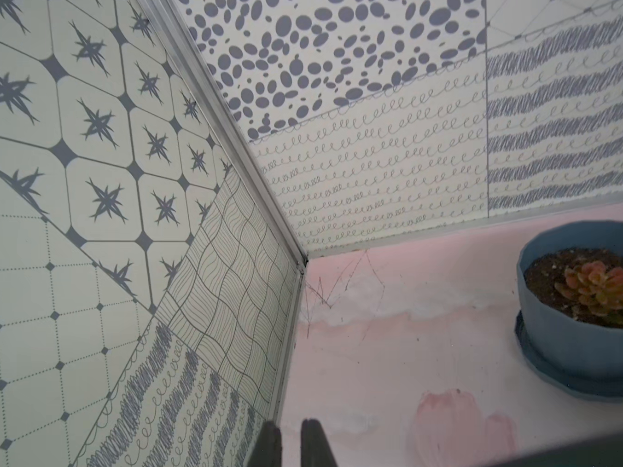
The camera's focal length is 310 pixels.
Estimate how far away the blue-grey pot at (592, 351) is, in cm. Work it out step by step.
Real span: about 15.3 cm
Edge pixels: (614, 221), (614, 377)
Span in pixels = 377 - 221 = 156 px
Distance from the camera = focal length * real span / span in pixels = 310 * 15.3 / 156 = 30.4 cm
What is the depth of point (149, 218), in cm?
37.9
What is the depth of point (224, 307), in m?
0.481
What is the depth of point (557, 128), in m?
0.459
